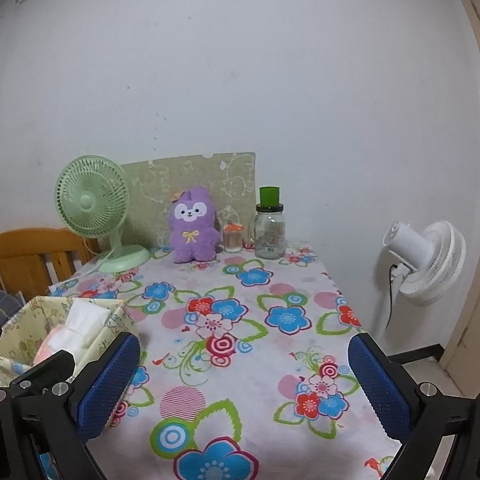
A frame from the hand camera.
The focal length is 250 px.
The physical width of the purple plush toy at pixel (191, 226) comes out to 13.3 cm.
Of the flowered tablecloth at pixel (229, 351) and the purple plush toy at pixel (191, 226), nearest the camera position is the flowered tablecloth.
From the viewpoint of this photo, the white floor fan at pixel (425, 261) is 63.3 cm away.
